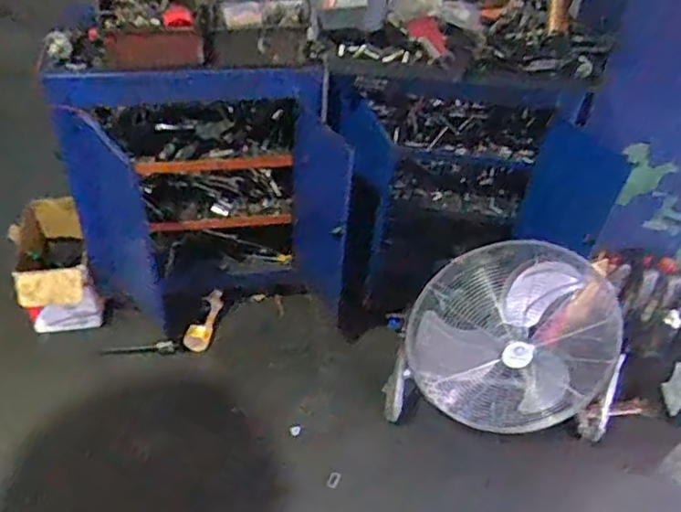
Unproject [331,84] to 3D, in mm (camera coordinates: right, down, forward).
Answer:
(-23, -444, 1694)

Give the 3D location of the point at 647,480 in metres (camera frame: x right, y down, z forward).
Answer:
(0.829, 0.605, 1.762)

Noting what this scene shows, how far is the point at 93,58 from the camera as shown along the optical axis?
1.631 metres

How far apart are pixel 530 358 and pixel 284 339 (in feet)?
2.610

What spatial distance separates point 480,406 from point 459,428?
85 millimetres

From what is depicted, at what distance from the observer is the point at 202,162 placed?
189.9cm

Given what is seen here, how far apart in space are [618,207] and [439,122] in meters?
0.648

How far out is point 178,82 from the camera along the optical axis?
171.7cm

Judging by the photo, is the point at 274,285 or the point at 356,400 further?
the point at 274,285

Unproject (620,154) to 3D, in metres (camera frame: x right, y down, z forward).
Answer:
(0.825, -0.297, 1.924)

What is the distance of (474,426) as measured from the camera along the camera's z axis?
1.813 m

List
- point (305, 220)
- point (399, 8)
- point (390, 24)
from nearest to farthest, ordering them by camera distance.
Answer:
1. point (390, 24)
2. point (399, 8)
3. point (305, 220)

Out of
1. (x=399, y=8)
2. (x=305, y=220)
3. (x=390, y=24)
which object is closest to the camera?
(x=390, y=24)

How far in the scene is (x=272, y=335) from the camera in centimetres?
211.3

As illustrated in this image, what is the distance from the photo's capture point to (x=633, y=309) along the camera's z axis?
2.121 meters

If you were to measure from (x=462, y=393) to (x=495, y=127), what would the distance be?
831 millimetres

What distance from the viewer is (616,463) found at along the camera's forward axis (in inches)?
70.43

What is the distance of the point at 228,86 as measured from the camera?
5.664ft

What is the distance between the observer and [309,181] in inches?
75.98

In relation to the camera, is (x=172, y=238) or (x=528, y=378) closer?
(x=528, y=378)

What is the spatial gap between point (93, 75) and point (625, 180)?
5.068 feet

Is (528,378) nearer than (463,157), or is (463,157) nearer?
(528,378)

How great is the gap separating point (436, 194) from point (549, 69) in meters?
0.654
